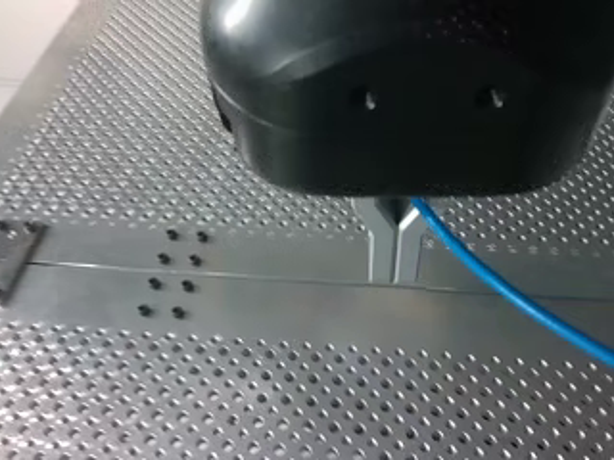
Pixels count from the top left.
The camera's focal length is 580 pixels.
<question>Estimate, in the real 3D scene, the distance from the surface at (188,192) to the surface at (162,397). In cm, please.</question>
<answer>23.4 centimetres.</answer>
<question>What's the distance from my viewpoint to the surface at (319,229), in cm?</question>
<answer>58.9 centimetres.</answer>
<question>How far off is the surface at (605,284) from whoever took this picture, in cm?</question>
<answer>52.5 centimetres.</answer>
